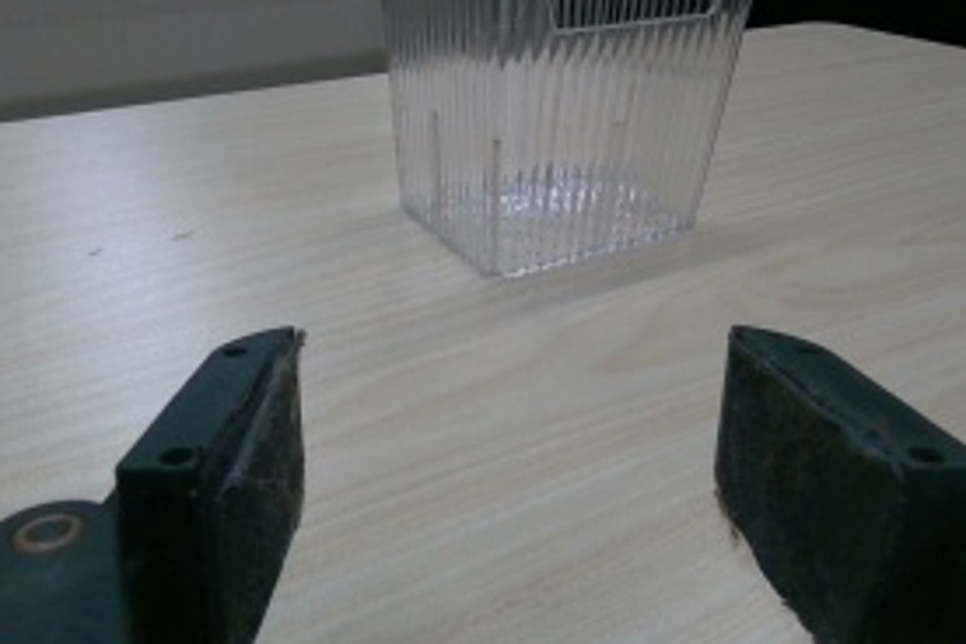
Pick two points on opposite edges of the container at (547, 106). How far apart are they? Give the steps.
Real size ~ 12.2 cm
Edges: (393, 91), (726, 91)
Size in the image = 726 - 393 = 333 px
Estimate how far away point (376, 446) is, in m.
0.20
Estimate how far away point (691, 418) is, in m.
0.21
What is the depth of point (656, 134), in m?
0.27
